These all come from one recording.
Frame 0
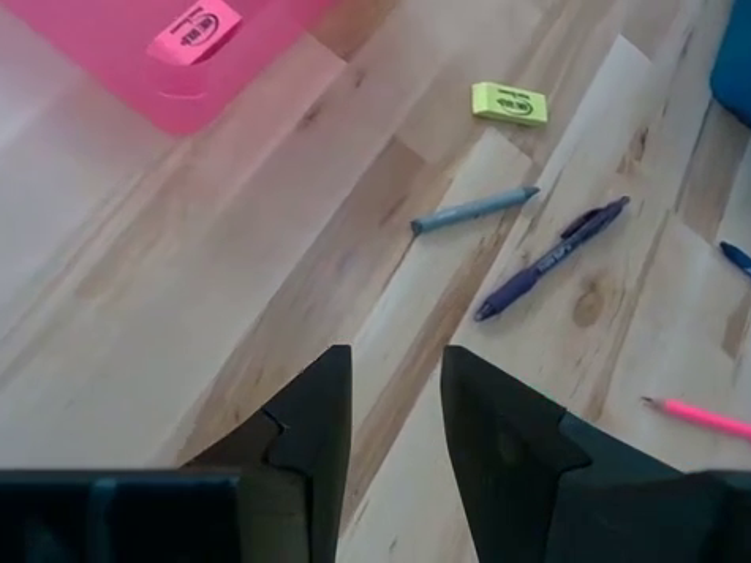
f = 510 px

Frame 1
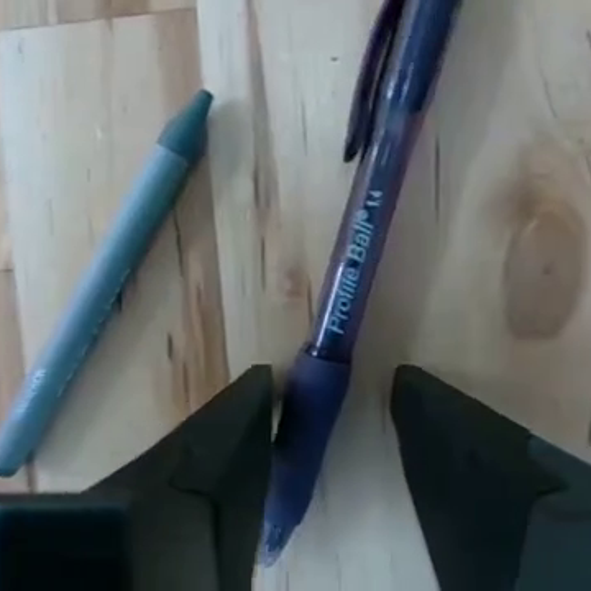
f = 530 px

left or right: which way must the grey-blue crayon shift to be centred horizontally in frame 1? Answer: right
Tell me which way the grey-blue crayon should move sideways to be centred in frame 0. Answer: left
